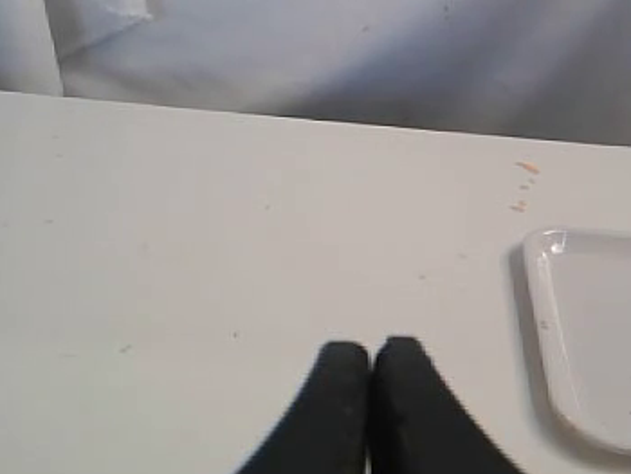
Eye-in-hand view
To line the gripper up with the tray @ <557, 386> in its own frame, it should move 3.7 inches to the right and 6.6 inches down.
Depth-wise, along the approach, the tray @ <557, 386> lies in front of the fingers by 10.9 inches.
